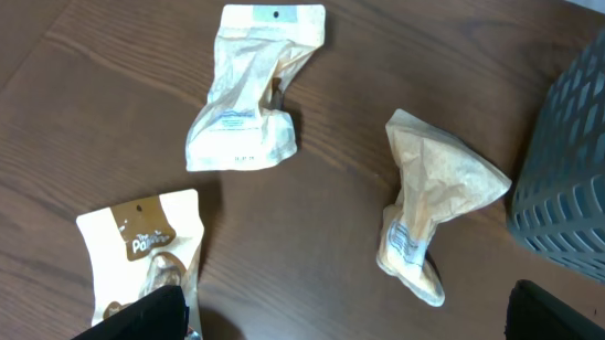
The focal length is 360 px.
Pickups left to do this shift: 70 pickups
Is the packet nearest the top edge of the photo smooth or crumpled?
It is crumpled.
Depth reading at the white pouch @ (x=250, y=91) in cm?
Around 40.3 cm.
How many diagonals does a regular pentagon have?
A regular pentagon has five diagonals.
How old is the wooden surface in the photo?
Can't tell from the photo
i need the depth for the brown-labelled pouch @ (x=146, y=245)
[cm]
Around 40.4 cm.
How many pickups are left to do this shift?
70 pickups
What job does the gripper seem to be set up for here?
Picking up pouches, probably into the bin
